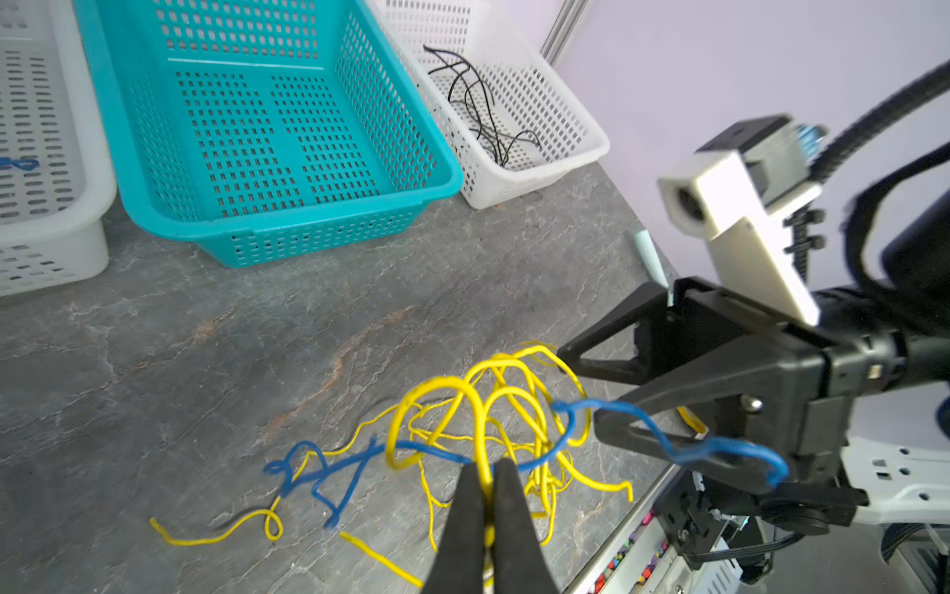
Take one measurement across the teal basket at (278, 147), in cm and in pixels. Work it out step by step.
Real span ~ 26.8 cm
Edges: (109, 144), (409, 78)
Span in pixels = sqrt((409 - 109)**2 + (144 - 78)**2) = 307 px
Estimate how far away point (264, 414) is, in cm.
28.2
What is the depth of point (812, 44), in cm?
47.4
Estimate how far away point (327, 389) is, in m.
0.308
